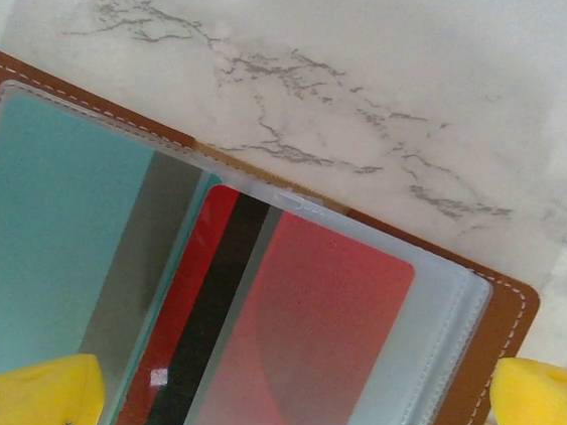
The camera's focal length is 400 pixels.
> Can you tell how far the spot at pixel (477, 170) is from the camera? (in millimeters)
109 millimeters.
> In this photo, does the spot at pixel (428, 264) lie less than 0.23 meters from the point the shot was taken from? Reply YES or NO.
YES.
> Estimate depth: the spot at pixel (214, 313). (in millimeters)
98 millimeters.
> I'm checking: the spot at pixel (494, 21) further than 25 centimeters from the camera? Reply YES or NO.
NO.
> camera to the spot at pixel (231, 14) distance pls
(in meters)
0.106 meters.
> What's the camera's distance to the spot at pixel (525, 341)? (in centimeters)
11.1 centimeters.
